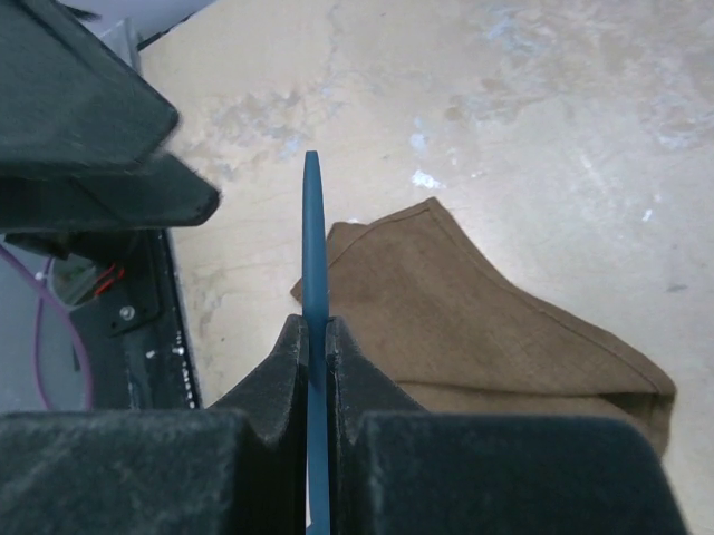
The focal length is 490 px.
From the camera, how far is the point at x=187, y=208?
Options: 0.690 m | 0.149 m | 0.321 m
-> 0.149 m
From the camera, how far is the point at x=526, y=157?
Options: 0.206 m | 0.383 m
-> 0.383 m
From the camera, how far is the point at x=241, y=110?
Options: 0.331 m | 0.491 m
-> 0.491 m
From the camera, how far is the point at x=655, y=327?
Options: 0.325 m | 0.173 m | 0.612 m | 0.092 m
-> 0.325 m
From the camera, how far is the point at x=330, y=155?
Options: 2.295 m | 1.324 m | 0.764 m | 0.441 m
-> 0.441 m
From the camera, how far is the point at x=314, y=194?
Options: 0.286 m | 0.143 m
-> 0.143 m
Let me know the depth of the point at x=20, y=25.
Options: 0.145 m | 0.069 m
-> 0.069 m
